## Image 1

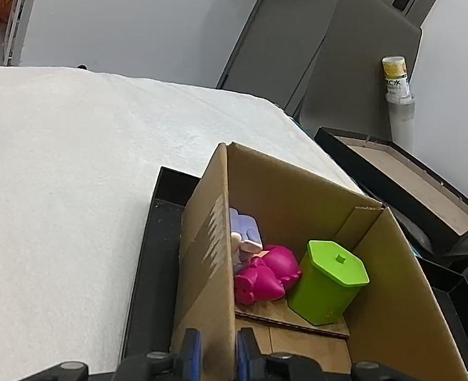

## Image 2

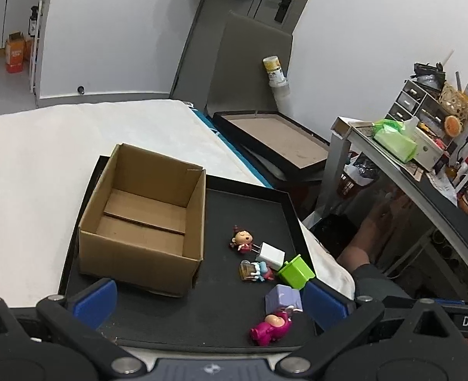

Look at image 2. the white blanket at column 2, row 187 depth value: 16 inches.
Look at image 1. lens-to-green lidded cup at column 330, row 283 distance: 11 inches.
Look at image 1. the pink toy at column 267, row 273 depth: 11 inches.
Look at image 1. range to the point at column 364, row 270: 12 inches.
